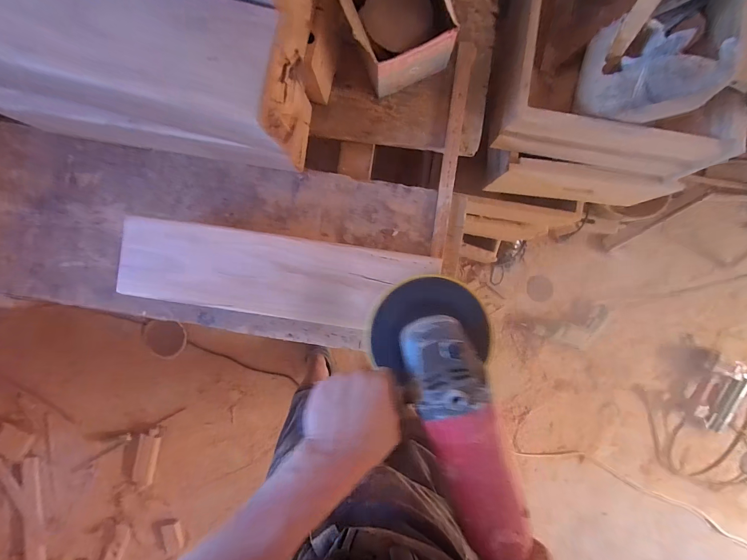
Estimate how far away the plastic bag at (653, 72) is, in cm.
47.3
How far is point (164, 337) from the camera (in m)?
1.295
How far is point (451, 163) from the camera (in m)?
0.541
